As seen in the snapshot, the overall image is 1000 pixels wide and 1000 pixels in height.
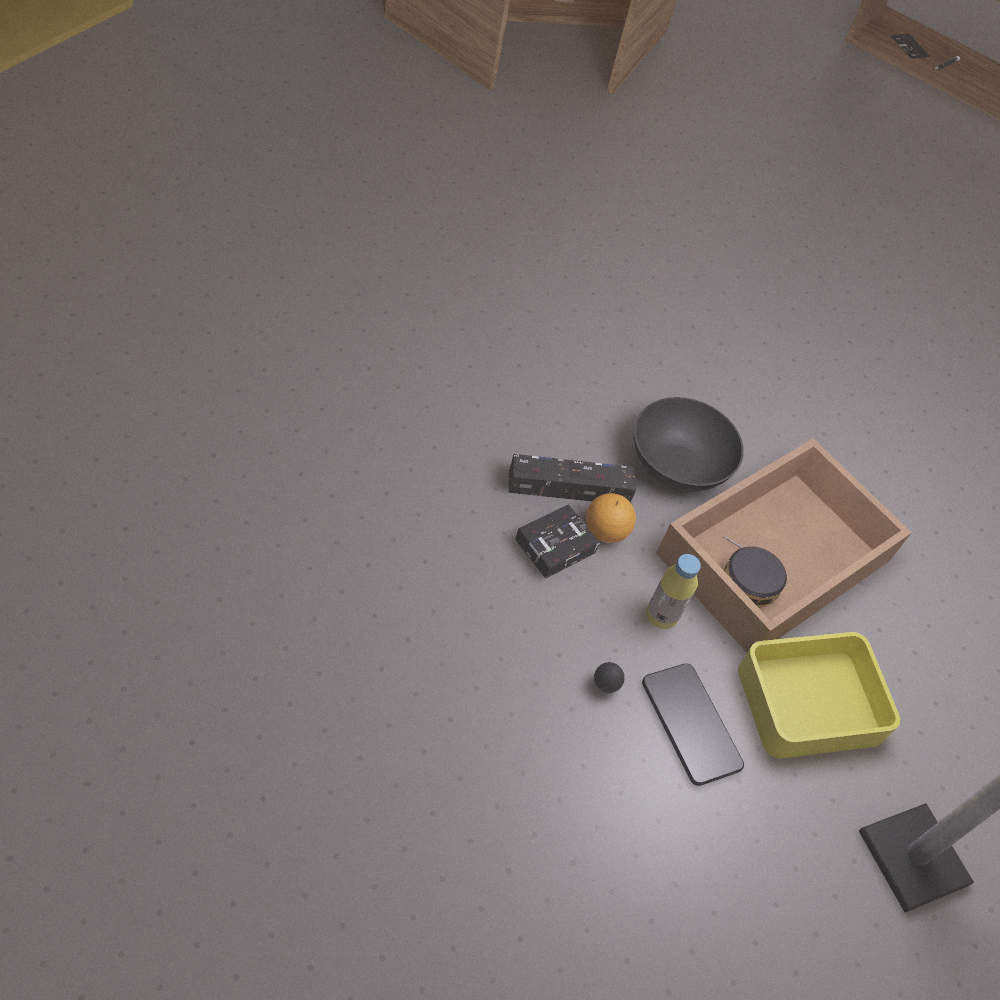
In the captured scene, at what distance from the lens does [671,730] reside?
152.2 centimetres

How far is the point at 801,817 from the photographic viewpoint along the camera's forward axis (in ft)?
4.884

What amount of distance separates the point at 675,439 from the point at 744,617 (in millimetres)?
346

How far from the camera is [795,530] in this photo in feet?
5.762

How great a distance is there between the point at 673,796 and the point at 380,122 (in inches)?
52.69

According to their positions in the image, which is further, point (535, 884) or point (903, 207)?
point (903, 207)

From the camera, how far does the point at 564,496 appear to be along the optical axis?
5.642 feet

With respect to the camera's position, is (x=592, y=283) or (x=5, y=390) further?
(x=592, y=283)

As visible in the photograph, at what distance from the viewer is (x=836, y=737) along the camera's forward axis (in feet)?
4.947

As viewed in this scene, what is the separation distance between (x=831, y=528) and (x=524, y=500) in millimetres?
466

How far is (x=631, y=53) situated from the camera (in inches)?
90.91

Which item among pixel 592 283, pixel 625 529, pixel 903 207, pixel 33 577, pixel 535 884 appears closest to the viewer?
pixel 535 884

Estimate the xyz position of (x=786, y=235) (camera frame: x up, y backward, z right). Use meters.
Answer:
(0.484, -2.165, 0.524)

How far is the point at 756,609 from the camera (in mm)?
1573

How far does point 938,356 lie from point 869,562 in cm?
56.3

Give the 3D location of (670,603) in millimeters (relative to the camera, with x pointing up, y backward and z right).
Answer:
(-137, -1569, 226)

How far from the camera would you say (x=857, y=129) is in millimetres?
2403
